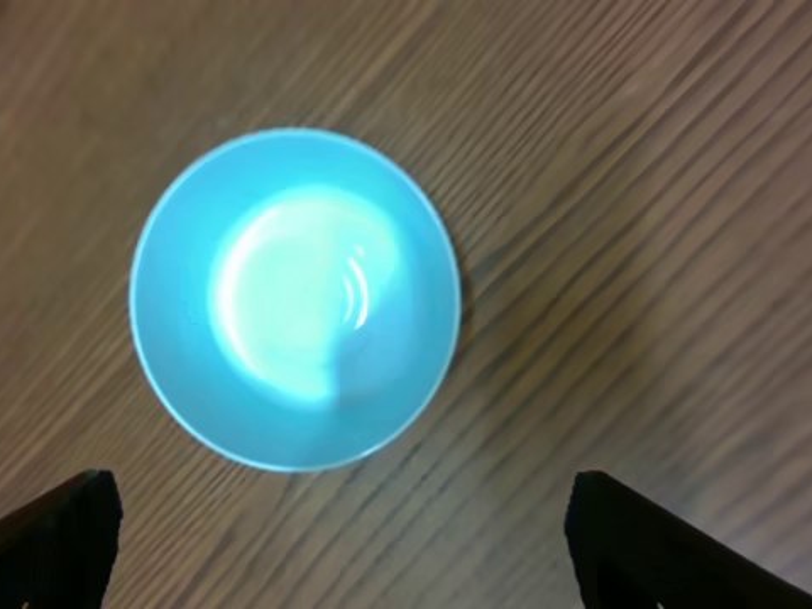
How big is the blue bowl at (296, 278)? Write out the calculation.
Real size ≈ 12.8 cm
Opposite edges: (294, 129), (294, 471)
Size in pixels = 471 - 129 = 342 px
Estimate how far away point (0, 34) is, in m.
0.266
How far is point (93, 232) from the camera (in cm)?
25.8
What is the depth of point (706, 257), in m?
0.206
